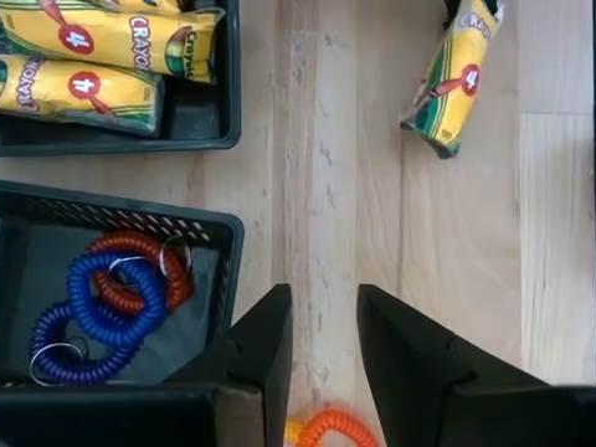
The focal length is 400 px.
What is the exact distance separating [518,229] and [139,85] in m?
0.218

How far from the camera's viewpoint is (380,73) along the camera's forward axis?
23.0 centimetres

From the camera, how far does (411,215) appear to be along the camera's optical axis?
0.227 meters

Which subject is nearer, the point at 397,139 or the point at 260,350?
the point at 260,350

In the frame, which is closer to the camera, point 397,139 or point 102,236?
point 102,236

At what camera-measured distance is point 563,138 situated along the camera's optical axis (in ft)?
0.764

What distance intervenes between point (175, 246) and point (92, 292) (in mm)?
48

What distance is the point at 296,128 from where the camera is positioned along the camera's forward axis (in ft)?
0.742

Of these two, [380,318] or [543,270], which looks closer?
[380,318]

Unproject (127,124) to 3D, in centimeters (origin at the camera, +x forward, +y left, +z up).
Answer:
(20.1, 8.7, 5.0)

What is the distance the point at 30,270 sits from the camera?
213mm

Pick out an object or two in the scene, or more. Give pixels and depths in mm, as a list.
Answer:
- orange coil [333, 424]: 210 mm

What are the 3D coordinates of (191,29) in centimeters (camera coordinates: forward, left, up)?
(18.3, 4.9, 8.9)

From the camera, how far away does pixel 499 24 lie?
234 mm

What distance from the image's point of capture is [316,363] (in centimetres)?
21.9

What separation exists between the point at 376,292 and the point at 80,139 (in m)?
0.195

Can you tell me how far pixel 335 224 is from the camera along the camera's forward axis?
224 mm

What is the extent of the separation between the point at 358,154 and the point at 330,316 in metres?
0.091
